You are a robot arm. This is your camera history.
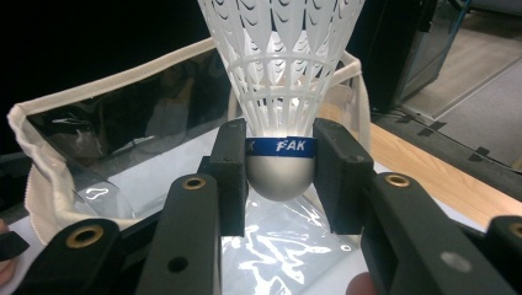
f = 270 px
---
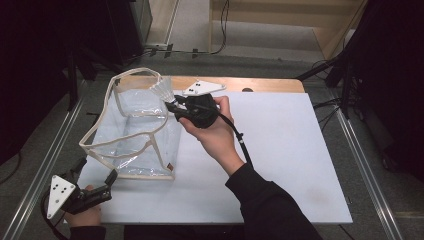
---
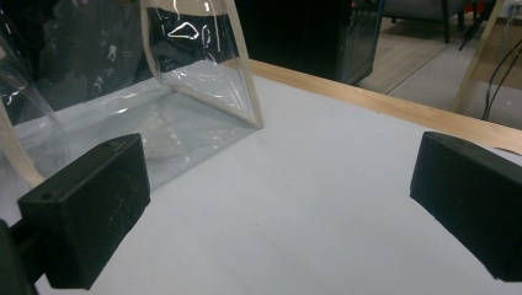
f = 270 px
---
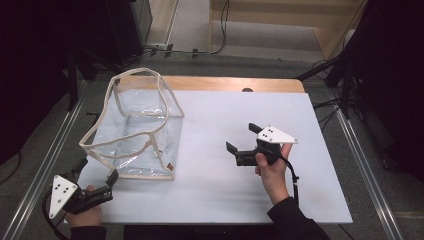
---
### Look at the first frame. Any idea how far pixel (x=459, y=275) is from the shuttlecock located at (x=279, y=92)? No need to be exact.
0.07 meters

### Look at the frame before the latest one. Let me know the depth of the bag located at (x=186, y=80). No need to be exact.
0.42 meters

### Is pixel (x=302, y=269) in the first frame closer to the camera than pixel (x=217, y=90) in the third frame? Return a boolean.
true

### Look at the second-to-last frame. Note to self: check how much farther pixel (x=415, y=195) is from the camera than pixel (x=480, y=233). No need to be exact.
0.02 meters

